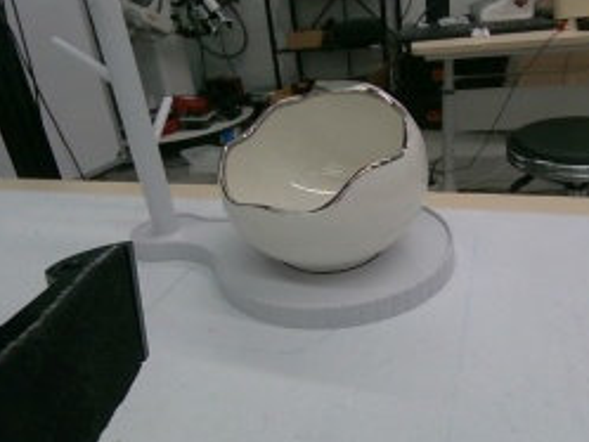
<question>Work out whether the spot at pixel (192, 173) or the spot at pixel (76, 438) is the more distant one.</question>
<answer>spot at pixel (192, 173)</answer>
<question>What depth would a depth sensor at the camera report for the spot at pixel (192, 228) (centimetres)?</question>
<answer>41.9</answer>
<question>How far does the spot at pixel (535, 199) lie from the point of view of this shot (centimetres)?</question>
<answer>46.7</answer>
<question>What's the camera's distance to the spot at pixel (419, 48) (centimetres)?</question>
<answer>133.1</answer>
<question>Does the gap between the lens and the spot at pixel (128, 228) exceed 20 cm?</question>
<answer>yep</answer>
<question>Depth of the spot at pixel (289, 308) from the viewer (centimetres)?</question>
<answer>30.2</answer>
<question>Distance of the spot at pixel (76, 438) relative to the spot at pixel (128, 228) (centimetres)?</question>
<answer>41.5</answer>
